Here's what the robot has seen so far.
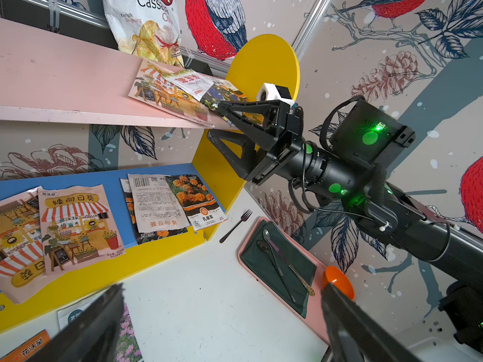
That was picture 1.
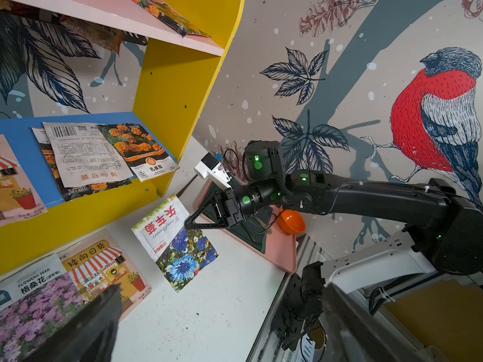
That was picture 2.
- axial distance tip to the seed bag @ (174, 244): 9.2 inches
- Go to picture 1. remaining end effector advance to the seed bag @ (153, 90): 9.3 inches
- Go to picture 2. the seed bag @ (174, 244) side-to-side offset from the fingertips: 3.6 inches left
